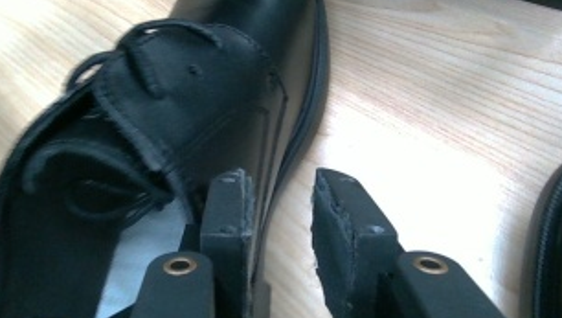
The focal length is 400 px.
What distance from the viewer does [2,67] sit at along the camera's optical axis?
0.295 m

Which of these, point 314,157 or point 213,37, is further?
point 314,157

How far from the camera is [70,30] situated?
0.966 feet

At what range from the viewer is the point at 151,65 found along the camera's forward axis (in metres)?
0.097

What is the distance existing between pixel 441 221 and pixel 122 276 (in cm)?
14.3

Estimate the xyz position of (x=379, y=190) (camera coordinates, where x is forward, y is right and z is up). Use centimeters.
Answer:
(18.6, 4.5, -1.5)

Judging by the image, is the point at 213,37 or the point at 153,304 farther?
the point at 213,37

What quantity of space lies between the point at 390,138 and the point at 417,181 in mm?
25

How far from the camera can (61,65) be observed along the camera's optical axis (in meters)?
0.279

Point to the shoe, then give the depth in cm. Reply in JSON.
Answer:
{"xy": [228, 72], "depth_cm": 11.7}

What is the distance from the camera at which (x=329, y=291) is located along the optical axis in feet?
0.296

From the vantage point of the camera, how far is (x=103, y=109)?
4.00 inches

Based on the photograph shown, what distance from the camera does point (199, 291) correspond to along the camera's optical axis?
6.3cm

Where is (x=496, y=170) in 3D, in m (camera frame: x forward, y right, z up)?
(0.180, 0.093, -0.005)

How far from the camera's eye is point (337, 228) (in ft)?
0.286

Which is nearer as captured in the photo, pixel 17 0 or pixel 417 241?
pixel 417 241

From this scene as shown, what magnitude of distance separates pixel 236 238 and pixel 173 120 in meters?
0.033

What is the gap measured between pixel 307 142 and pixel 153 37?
0.115m
